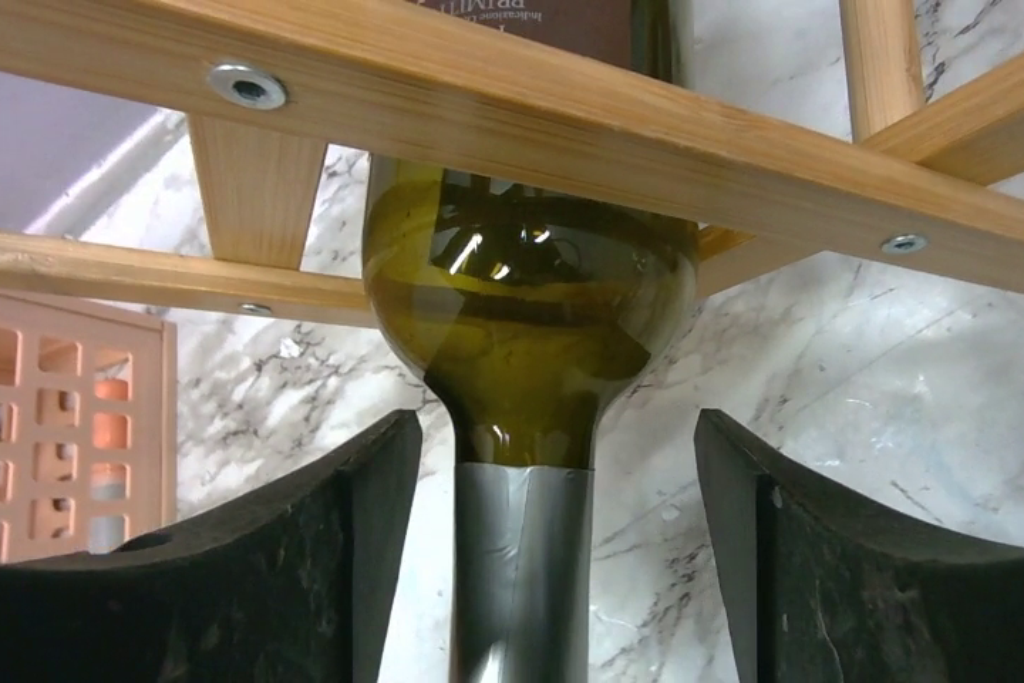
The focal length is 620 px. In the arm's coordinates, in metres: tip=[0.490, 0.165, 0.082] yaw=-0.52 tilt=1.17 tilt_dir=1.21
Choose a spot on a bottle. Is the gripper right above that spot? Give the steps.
Bottle: at (531, 281)
Going straight down, the gripper lands at: (560, 423)
Gap right in the image: about 0.014 m (as if seen from straight overhead; perspective puts the point's pixel left of the landing spot)
Gap up in the image: about 0.018 m
Image right, in the arm's axes = (cos(yaw), sin(yaw)) = (cos(-0.52), sin(-0.52)) = (0.868, -0.497)
Image up, in the arm's axes = (-sin(yaw), cos(yaw)) = (0.497, 0.868)
Move = gap right * image right + gap up * image up = 0.014 * (0.868, -0.497) + 0.018 * (0.497, 0.868) = (0.021, 0.009) m
Goal = tip + move = (0.490, 0.165) + (0.021, 0.009) = (0.511, 0.174) m
Distance to move = sqrt(0.021^2 + 0.009^2) = 0.023 m
Lined up (within 0.02 m)? 0.023 >= 0.02, so no
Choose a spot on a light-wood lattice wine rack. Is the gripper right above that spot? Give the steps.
Light-wood lattice wine rack: at (526, 114)
Going straight down, the gripper lands at: (560, 423)
Gap right in the image: about 0.030 m (as if seen from straight overhead; perspective puts the point's pixel left of the landing spot)
Gap up in the image: about 0.024 m
Image right, in the arm's axes = (cos(yaw), sin(yaw)) = (cos(-0.52), sin(-0.52)) = (0.868, -0.497)
Image up, in the arm's axes = (-sin(yaw), cos(yaw)) = (0.497, 0.868)
Move = gap right * image right + gap up * image up = 0.030 * (0.868, -0.497) + 0.024 * (0.497, 0.868) = (0.038, 0.006) m
Goal = tip + move = (0.490, 0.165) + (0.038, 0.006) = (0.528, 0.171) m
Distance to move = sqrt(0.038^2 + 0.006^2) = 0.038 m
Lined up (within 0.02 m)? 0.038 >= 0.02, so no
